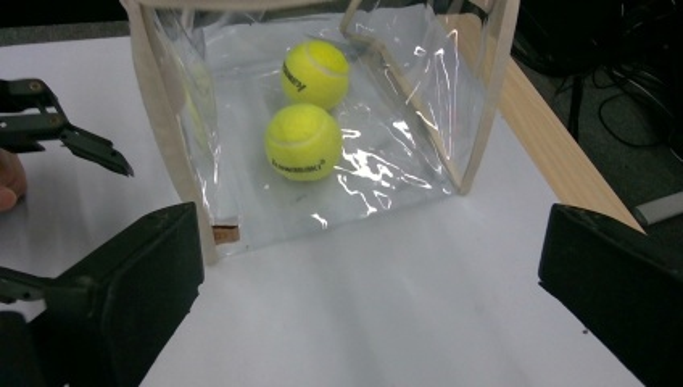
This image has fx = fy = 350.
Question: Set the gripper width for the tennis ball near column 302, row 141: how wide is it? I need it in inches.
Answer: 2.5

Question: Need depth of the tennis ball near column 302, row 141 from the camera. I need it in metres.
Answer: 0.276

